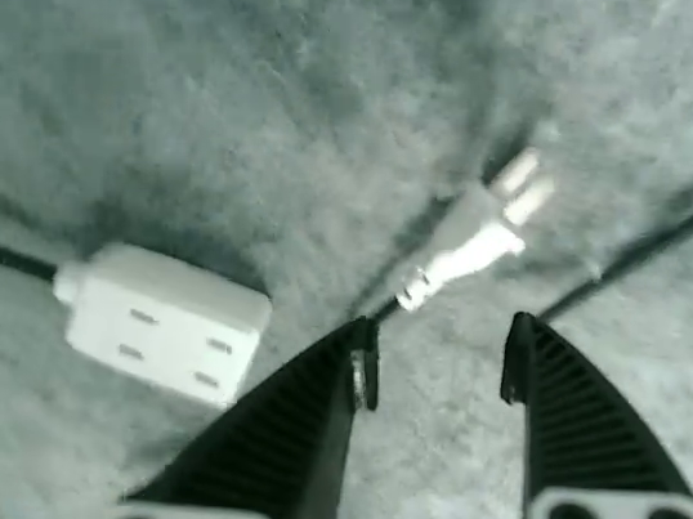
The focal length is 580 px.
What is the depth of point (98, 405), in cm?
18.9
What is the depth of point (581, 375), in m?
0.10
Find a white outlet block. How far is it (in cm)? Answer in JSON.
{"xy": [161, 323], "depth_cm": 15.7}
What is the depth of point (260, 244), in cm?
16.7
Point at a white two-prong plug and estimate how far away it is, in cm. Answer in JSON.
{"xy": [475, 241], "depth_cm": 16.5}
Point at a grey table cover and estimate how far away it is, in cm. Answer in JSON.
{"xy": [259, 63], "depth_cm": 14.6}
